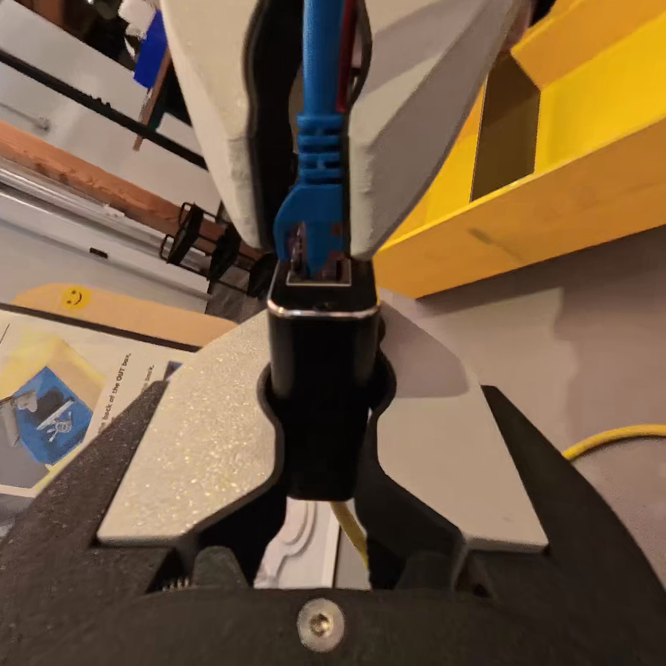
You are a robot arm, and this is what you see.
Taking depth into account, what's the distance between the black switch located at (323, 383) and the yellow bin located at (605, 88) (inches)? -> about 15.5 inches
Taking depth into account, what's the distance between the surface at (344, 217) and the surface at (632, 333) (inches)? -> about 10.2 inches
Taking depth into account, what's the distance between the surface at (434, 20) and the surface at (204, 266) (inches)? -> about 190.2 inches
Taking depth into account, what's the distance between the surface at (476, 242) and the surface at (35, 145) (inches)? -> about 123.4 inches
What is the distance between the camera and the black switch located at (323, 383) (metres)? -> about 0.083 metres
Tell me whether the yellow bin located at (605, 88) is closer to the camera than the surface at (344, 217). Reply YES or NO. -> NO
